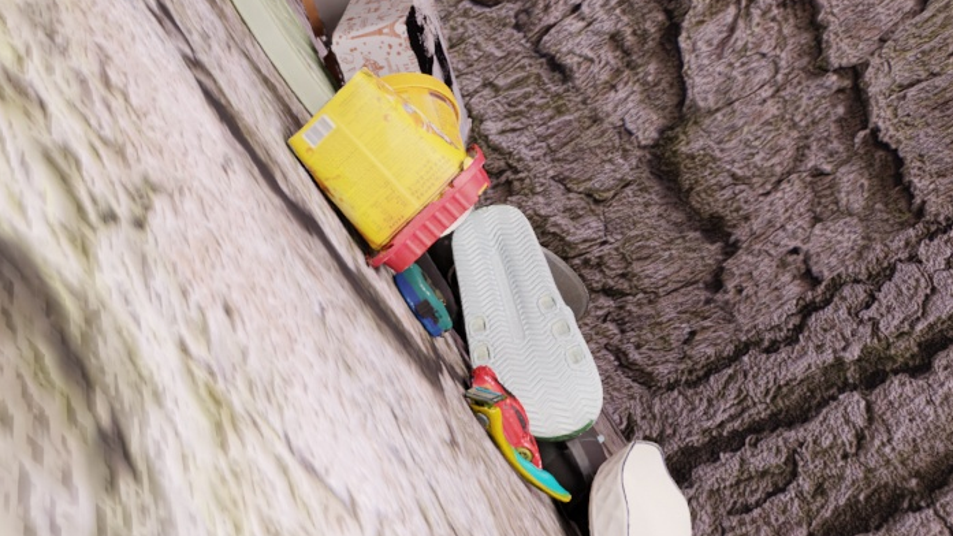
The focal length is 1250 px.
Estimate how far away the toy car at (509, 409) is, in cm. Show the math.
Edges: (471, 377), (541, 460)
Real span: about 9.2 cm
Span in pixels = sqrt((541 - 471)^2 + (460 - 377)^2) = 109 px
Depth = focal length * real span / span in pixels = 1250 * 9.2 / 109 = 105.5 cm
